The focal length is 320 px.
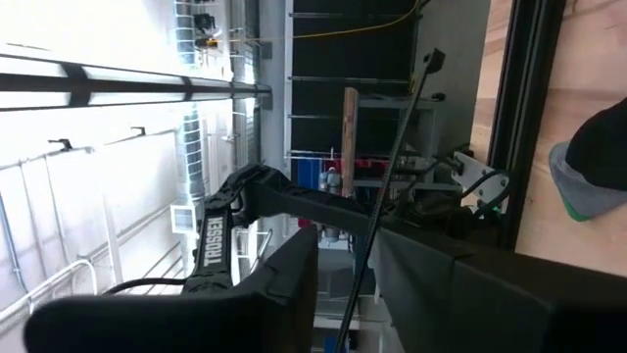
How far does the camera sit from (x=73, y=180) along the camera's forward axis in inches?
99.51

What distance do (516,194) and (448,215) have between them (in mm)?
85

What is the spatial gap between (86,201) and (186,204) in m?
1.193

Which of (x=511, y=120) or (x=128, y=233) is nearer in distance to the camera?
(x=511, y=120)

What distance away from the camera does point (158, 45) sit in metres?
3.173

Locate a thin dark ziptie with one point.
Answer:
(392, 162)

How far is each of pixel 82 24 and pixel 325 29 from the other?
2.712m

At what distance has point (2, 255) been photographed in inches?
80.34

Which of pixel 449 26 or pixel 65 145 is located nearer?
pixel 65 145

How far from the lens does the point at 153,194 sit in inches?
138.76

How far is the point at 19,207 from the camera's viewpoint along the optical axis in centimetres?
211.0

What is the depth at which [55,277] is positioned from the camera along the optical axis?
2394 millimetres

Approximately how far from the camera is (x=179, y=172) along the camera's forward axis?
12.076 ft

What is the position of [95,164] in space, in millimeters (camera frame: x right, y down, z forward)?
(-1851, -122, 2650)

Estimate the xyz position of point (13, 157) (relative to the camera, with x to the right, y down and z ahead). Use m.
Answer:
(-1.973, -0.140, 2.052)

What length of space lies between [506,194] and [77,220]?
3127 mm

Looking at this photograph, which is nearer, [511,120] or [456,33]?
[511,120]

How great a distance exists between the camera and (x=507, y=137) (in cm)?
41.6
